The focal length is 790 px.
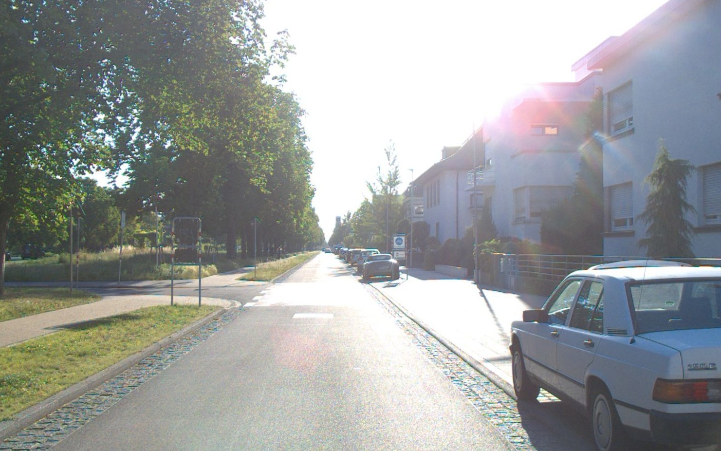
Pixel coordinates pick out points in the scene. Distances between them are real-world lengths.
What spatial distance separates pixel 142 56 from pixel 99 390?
10175 mm

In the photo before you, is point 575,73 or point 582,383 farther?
point 575,73

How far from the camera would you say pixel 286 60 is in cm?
1929

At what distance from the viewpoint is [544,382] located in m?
7.88

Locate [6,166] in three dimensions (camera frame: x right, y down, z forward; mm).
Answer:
(-9342, -1480, 20608)

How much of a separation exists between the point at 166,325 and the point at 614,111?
17835 mm

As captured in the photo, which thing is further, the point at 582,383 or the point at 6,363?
the point at 6,363

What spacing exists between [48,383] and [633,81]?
21.1m

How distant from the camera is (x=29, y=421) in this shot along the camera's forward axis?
715 centimetres

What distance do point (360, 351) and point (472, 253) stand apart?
28157mm

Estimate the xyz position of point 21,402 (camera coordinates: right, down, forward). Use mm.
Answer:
(-3308, 1647, 7584)

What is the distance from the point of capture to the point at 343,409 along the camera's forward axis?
301 inches

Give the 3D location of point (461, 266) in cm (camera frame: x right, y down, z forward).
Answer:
(498, 191, 3883)

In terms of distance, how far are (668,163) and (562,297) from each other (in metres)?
12.5

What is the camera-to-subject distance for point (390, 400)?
26.8 ft

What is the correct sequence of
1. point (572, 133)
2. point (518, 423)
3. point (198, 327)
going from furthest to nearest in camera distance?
1. point (572, 133)
2. point (198, 327)
3. point (518, 423)

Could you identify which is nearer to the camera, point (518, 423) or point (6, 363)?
point (518, 423)

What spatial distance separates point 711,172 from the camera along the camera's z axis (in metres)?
20.3

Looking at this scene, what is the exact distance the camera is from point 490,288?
27.1 m

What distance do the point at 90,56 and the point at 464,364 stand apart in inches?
420

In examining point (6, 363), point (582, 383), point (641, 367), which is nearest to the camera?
point (641, 367)

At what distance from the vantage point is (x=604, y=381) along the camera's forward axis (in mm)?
5920

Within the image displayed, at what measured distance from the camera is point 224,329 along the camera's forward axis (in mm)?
15643
